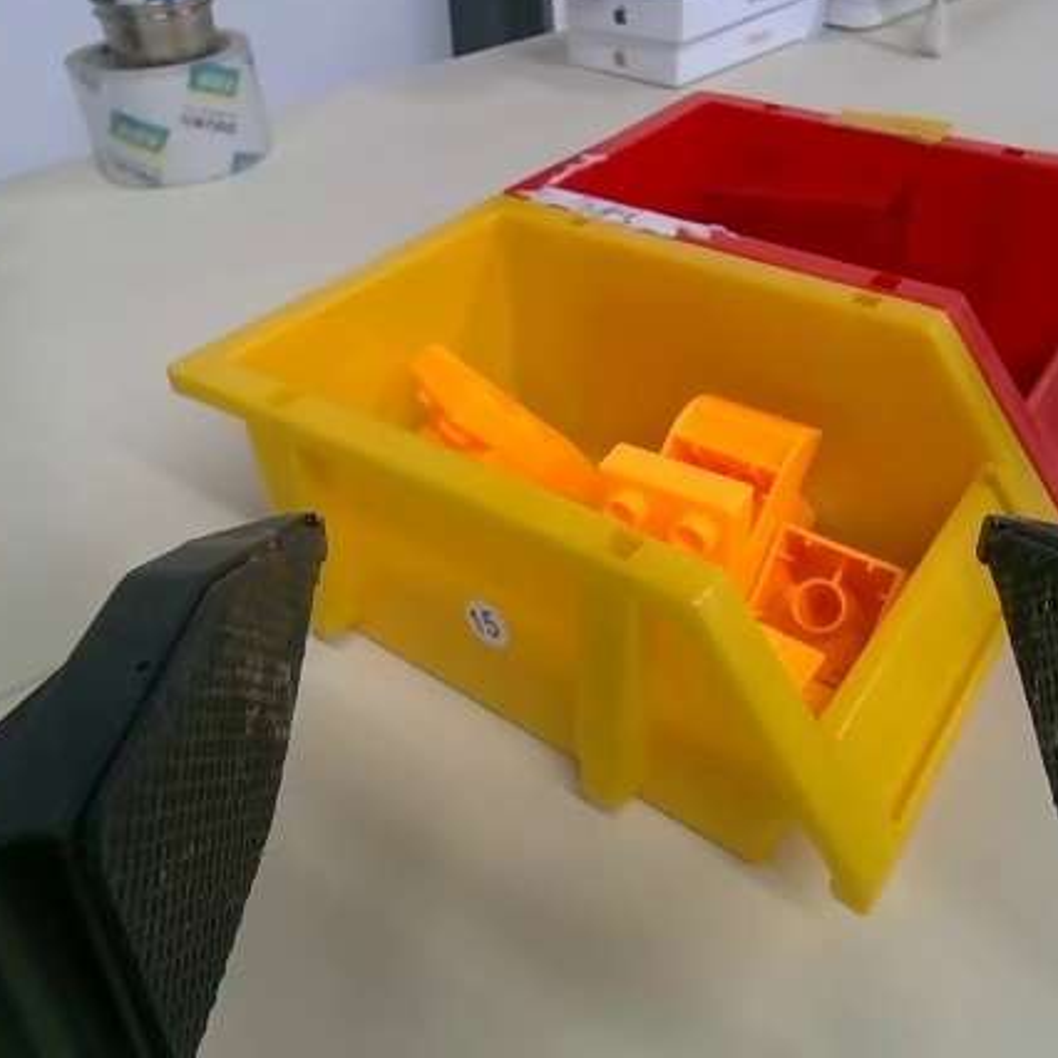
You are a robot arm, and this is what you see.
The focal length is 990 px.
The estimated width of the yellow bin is 13 centimeters.
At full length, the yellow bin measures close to 18 centimeters.
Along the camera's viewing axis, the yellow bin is 18 centimeters out.
